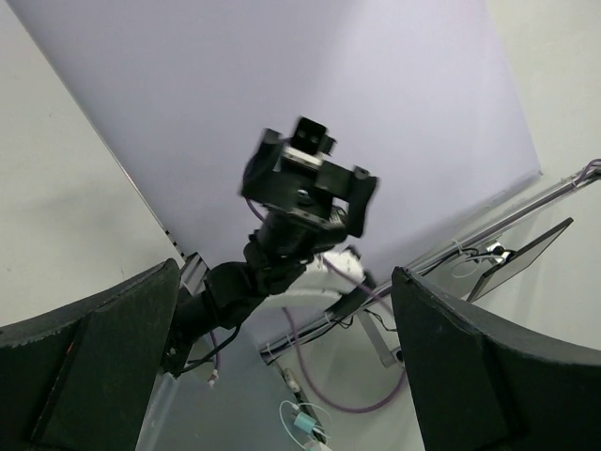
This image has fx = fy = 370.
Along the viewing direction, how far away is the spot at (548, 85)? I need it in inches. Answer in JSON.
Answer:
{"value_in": 35.1}
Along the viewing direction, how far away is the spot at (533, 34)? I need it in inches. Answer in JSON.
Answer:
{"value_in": 34.0}
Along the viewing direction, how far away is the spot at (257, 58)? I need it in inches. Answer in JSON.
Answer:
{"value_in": 30.5}
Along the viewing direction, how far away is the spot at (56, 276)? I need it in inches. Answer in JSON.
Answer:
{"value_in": 16.0}
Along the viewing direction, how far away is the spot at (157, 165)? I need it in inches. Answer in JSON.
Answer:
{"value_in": 31.8}
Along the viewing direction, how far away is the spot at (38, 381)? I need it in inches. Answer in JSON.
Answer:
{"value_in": 2.8}
